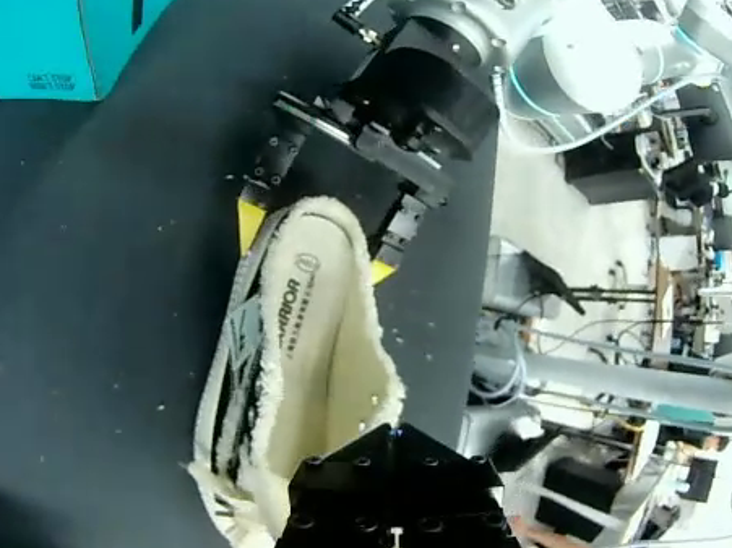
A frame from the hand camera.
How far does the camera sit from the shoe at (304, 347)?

21.8 cm

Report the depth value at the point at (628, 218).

258.5 cm

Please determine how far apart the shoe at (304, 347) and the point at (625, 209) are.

351.1 cm

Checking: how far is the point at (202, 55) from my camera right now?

21.4 cm

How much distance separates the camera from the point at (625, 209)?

257.1 cm

